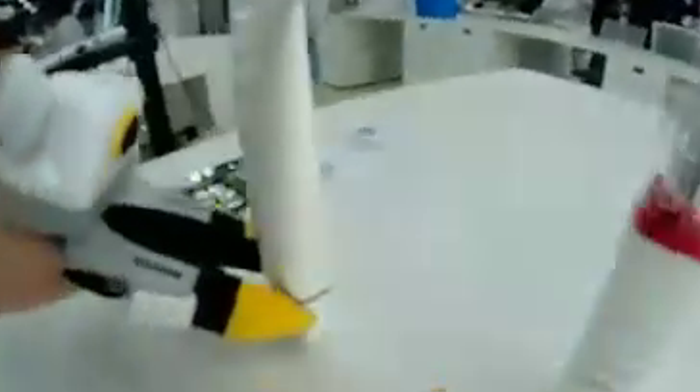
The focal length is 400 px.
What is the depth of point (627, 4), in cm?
275.8
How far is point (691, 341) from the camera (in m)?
0.213
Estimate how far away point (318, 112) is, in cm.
63.5
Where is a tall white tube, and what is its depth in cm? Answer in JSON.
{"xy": [274, 50], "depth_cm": 15.4}
